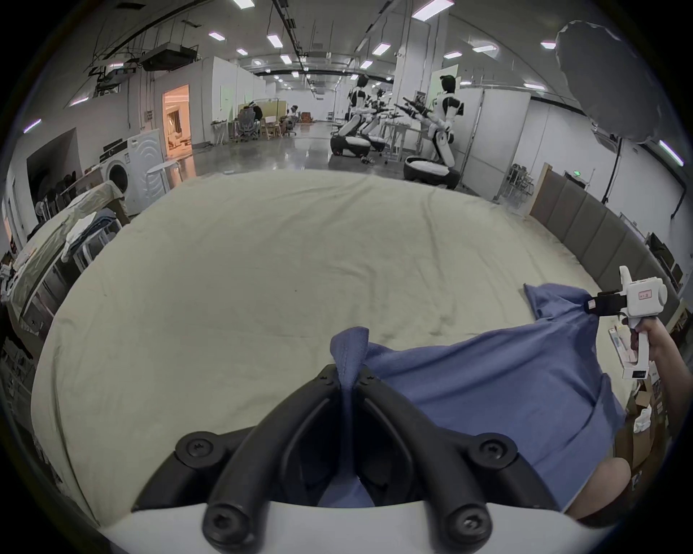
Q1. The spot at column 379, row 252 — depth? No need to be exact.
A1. 38 centimetres

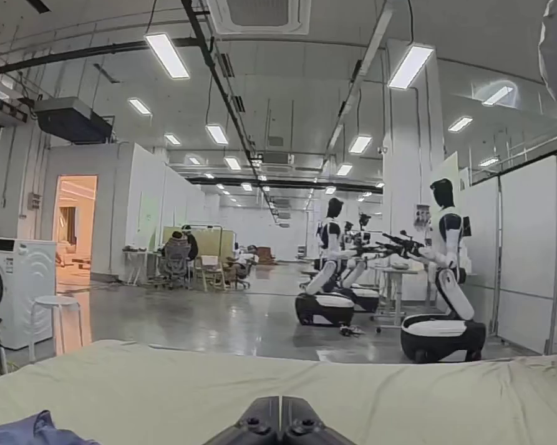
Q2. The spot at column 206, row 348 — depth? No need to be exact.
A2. 301 centimetres

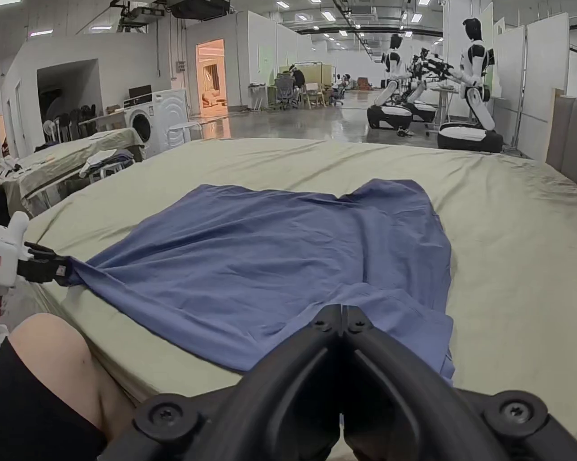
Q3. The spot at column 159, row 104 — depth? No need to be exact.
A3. 243 centimetres

